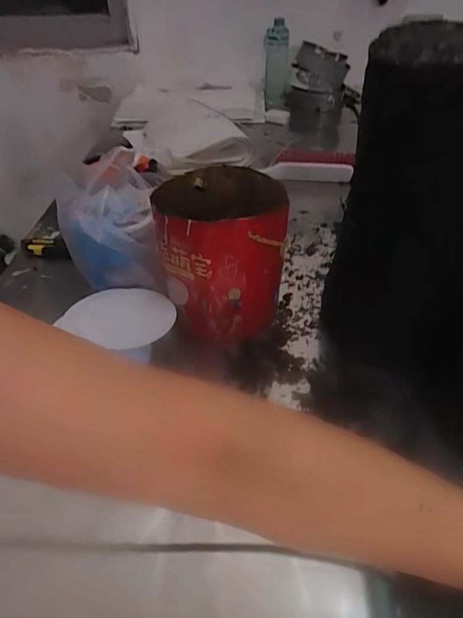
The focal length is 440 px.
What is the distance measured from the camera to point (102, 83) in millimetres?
1404

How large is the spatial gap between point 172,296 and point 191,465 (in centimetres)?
37.8

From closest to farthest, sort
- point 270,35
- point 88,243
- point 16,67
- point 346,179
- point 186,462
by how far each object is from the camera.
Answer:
point 186,462, point 88,243, point 346,179, point 270,35, point 16,67

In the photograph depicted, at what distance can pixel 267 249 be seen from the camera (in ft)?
1.709

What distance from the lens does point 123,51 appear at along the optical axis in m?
1.326

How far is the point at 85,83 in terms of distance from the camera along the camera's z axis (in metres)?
1.410

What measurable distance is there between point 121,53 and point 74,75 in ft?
0.618

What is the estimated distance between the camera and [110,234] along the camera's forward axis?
0.550m

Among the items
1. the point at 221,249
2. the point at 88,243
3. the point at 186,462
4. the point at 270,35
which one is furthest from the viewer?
the point at 270,35

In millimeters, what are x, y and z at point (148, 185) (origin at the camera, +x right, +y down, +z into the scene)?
(-117, -174, 616)

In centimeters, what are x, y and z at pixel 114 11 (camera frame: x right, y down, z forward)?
(-35.7, -91.0, 133.6)

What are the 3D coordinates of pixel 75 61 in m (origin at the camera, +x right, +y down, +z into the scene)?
(-0.498, -0.788, 1.392)

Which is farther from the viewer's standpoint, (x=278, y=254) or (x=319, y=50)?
(x=319, y=50)

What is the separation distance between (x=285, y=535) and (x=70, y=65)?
5.161 feet

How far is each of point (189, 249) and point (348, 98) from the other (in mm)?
1155

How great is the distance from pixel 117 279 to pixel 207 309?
6.34 inches

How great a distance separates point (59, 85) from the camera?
4.689ft

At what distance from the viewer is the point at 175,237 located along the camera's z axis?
19.95 inches

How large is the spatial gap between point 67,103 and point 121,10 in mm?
333

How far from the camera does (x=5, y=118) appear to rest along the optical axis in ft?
4.829

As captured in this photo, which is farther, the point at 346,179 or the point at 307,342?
the point at 346,179

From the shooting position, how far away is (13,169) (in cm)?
151.8

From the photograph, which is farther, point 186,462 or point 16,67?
point 16,67
